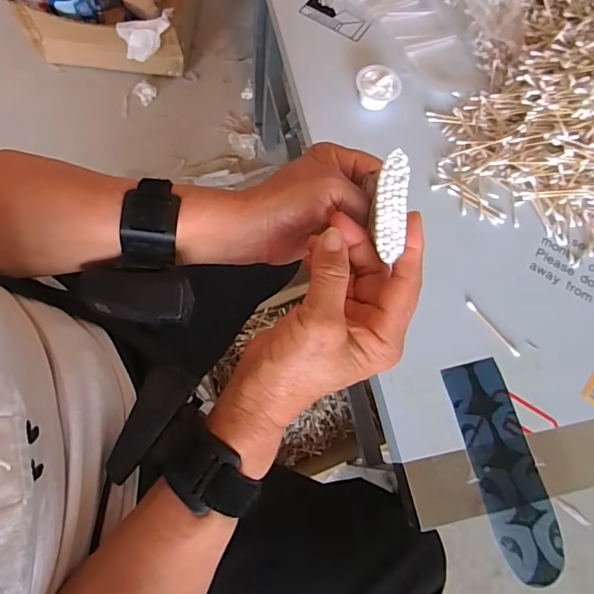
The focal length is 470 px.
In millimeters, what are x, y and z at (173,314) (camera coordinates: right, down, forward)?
(-78, 10, 295)

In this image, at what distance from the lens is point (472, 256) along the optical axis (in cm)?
52.6

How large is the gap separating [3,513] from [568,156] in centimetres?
59.8

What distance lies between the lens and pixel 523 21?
596mm

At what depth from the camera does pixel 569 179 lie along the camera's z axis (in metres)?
0.548

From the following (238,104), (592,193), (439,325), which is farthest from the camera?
(238,104)

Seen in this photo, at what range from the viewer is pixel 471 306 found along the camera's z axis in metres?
0.511

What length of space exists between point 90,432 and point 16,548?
0.336 feet

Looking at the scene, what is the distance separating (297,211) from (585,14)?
1.798ft

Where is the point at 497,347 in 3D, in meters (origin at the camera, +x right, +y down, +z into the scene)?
(0.205, 0.050, 0.500)

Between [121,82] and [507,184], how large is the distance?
37.26 inches

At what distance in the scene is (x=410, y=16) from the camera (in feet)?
2.037

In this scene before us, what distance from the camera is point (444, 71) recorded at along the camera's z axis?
60.0cm

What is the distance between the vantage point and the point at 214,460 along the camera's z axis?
0.825 ft

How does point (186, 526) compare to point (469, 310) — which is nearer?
point (186, 526)

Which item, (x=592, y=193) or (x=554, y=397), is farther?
(x=592, y=193)

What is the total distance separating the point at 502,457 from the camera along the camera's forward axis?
0.470 meters

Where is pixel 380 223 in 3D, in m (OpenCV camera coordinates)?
(0.046, -0.042, 0.262)

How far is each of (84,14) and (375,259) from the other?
3.412 ft

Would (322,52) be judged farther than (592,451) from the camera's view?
Yes

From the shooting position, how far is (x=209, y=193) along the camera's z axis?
0.304 m

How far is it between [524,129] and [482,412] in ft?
1.076

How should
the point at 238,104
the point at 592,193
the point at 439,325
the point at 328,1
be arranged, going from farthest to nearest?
the point at 238,104 → the point at 328,1 → the point at 592,193 → the point at 439,325
